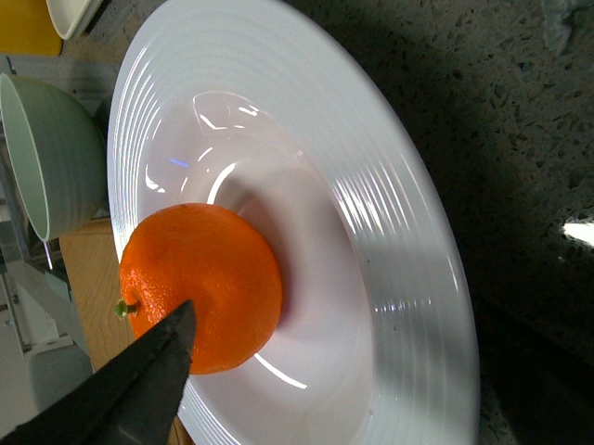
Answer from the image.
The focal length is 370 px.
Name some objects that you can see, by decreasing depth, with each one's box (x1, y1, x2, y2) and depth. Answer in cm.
1. wooden board: [59, 219, 193, 445]; 38.4 cm
2. pale green cup: [0, 73, 107, 241]; 25.6 cm
3. white plate: [108, 0, 479, 445]; 13.4 cm

